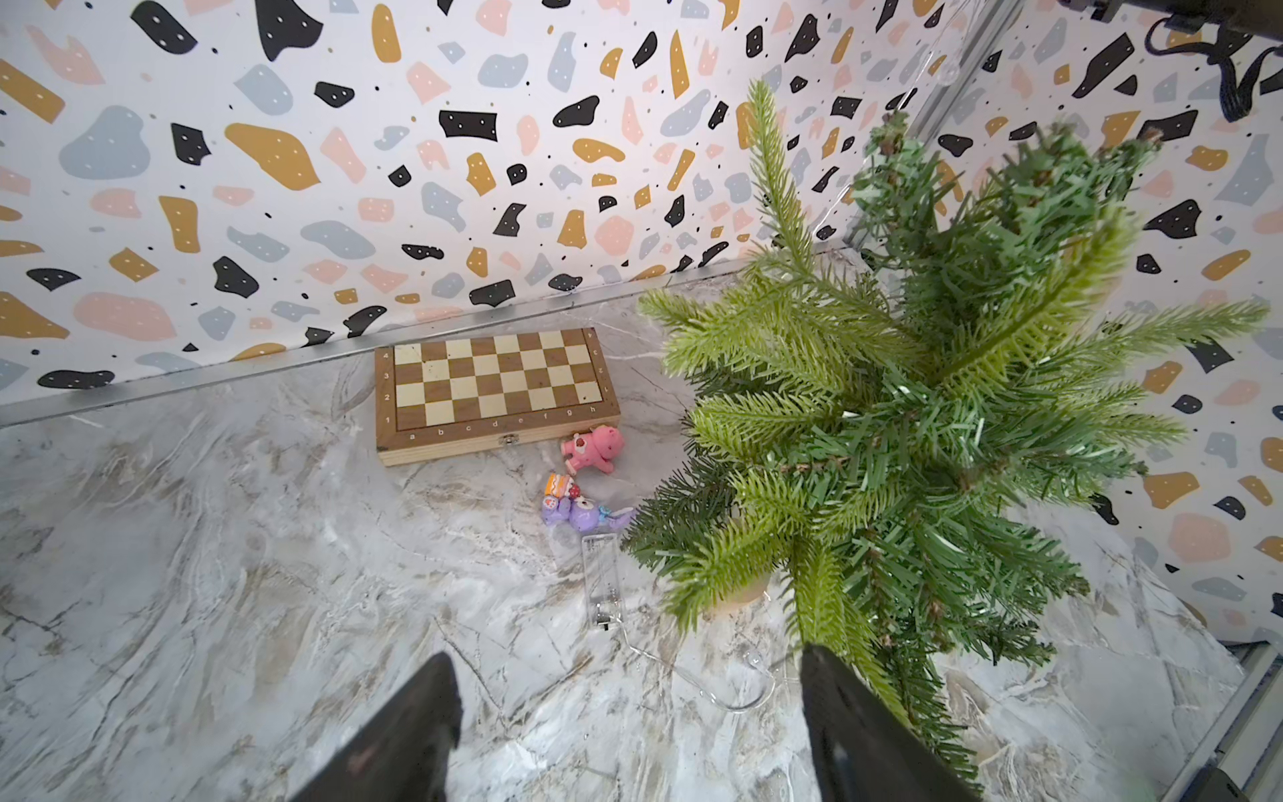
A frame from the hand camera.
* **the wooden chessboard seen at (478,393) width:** 12.1cm
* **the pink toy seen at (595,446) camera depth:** 46.8cm
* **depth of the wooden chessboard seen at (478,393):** 46.5cm
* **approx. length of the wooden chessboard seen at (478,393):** 23.5cm
